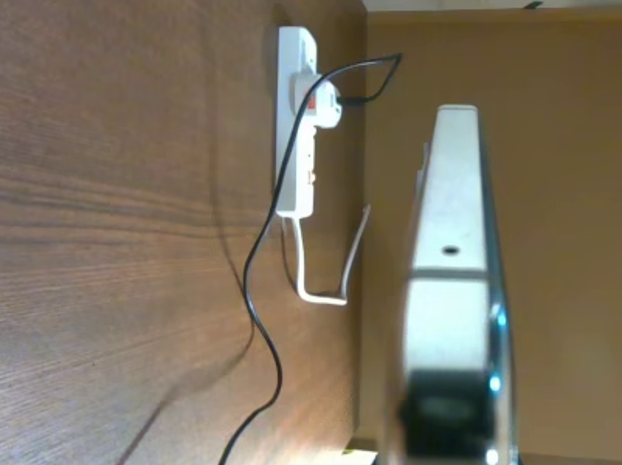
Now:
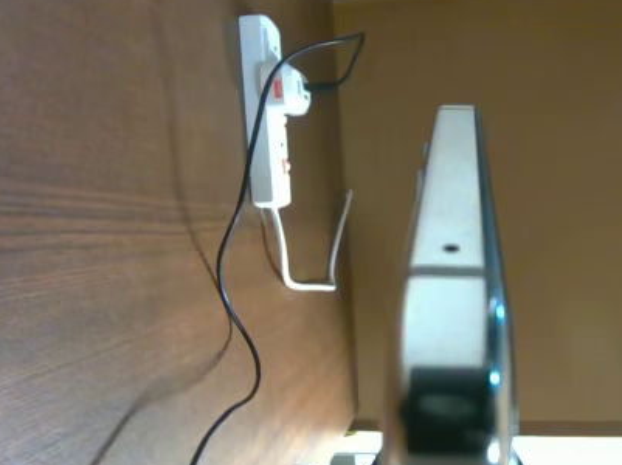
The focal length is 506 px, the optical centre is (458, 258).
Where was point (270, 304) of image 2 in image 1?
[282, 314]
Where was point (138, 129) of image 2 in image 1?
[174, 129]
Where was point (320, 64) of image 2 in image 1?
[355, 81]
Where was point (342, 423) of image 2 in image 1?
[340, 440]
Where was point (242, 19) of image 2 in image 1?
[282, 29]
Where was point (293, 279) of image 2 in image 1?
[307, 291]
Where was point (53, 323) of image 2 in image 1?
[72, 319]
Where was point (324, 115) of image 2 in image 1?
[352, 129]
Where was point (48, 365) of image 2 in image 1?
[63, 361]
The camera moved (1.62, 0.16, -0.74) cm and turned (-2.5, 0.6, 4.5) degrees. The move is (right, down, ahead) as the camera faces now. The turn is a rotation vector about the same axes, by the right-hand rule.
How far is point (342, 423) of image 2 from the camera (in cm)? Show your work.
Same point in image 1: (340, 440)
Lens distortion: small
With the camera's turn undone = (340, 440) rotated by (2.5, -0.6, -4.5) degrees = (350, 425)
Parallax in x = 350 - 342 = 8 px, too small to triangulate
Estimated depth ≈ 84.9 cm
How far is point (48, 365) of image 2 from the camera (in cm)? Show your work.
Same point in image 1: (63, 361)
Lens distortion: small
With the camera's turn undone = (63, 361) rotated by (2.5, -0.6, -4.5) degrees = (67, 370)
Parallax in x = 67 - 48 = 19 px
Pixels from centre = 67 - 458 = -391 px
Depth = (focal length × move right - pixels from centre × move ahead) / parallax = (506 × 1.62 - (-391) × (-0.74)) / 19 = (819.72 - 289.34) / 19 = 530.38 / 19 = 27.9 cm
